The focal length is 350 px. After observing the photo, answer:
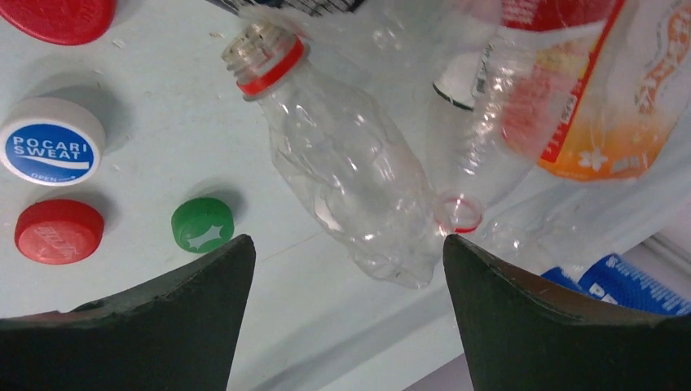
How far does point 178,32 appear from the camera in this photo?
0.129 m

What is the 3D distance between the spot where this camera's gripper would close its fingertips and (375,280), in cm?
16.8

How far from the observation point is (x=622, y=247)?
588 mm

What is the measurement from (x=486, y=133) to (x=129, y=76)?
16.2cm

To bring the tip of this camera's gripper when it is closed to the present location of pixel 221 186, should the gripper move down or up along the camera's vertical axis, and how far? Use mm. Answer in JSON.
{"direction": "up", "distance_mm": 23}

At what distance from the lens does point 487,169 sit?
0.668ft

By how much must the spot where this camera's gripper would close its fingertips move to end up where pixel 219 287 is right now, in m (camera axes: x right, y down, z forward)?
(-0.040, 0.011, -0.038)

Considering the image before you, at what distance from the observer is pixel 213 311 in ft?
0.349

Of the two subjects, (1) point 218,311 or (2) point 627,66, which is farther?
(2) point 627,66

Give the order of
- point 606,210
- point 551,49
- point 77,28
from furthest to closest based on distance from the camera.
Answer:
point 606,210 > point 551,49 > point 77,28

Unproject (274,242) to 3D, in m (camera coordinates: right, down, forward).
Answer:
(-0.047, 0.029, 0.220)

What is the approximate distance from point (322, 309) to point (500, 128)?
0.671 feet

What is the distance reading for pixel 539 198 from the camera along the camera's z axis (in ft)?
1.117

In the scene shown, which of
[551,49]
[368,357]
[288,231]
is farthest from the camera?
[368,357]

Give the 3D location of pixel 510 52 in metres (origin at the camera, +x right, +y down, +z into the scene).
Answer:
(0.067, -0.059, 0.144)

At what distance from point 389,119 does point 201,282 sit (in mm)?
135

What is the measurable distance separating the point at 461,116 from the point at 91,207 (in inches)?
7.00

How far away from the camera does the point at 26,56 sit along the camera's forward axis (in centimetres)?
11.5

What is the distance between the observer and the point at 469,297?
11.4cm

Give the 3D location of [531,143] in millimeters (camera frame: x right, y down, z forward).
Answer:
(104, -30, 198)

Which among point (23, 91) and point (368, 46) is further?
point (368, 46)

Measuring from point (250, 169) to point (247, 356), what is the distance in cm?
19.0

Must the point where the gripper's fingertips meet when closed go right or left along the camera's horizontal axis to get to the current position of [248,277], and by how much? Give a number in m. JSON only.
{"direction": "left", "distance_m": 0.039}

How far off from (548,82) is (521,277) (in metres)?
0.123

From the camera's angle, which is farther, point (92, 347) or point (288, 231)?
point (288, 231)

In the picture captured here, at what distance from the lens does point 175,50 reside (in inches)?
5.19

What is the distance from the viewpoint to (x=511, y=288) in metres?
0.084
